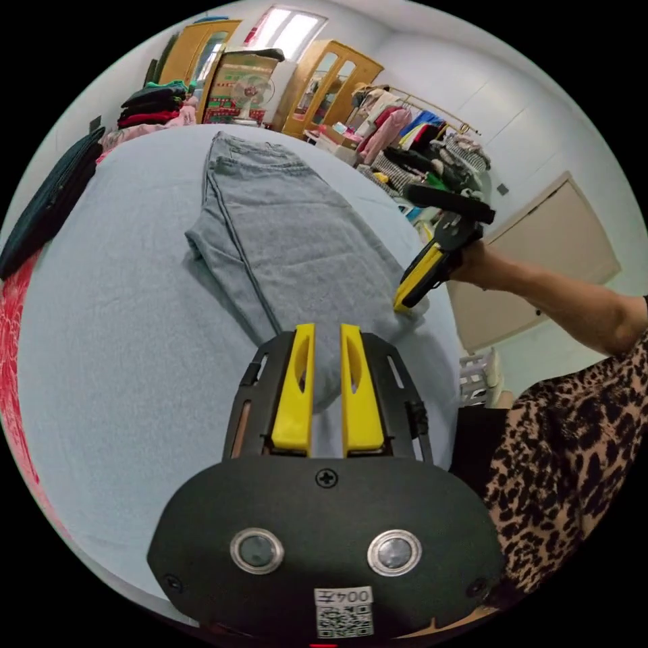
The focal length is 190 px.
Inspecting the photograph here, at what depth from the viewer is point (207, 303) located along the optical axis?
0.607 feet

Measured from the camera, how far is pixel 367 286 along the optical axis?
0.948 feet

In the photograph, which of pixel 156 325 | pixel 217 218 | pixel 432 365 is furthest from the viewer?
pixel 432 365

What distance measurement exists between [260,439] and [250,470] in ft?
0.048

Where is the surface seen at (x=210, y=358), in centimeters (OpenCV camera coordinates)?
(-11.6, 2.8, 16.8)

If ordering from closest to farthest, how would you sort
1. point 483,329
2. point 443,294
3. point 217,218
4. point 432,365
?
point 217,218 → point 432,365 → point 443,294 → point 483,329

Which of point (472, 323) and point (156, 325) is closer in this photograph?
point (156, 325)

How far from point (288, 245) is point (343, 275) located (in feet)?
0.297

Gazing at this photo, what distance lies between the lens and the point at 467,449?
0.820ft

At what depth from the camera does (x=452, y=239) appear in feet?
0.614

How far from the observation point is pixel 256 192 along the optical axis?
0.874 feet

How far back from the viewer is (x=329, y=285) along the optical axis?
0.255 metres

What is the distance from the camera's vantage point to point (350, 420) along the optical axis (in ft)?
0.225

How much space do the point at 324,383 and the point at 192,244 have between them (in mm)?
225

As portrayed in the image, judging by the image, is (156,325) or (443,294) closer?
(156,325)

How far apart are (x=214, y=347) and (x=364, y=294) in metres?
0.212

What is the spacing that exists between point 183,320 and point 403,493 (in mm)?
223

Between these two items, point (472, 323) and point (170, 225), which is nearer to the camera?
point (170, 225)

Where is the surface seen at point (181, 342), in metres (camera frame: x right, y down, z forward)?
(-0.147, 0.012, 0.160)

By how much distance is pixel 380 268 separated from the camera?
32.3 cm

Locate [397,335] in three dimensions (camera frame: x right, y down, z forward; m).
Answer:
(0.103, 0.007, 0.269)

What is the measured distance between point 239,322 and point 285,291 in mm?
64

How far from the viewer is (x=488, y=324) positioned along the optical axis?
1.475m
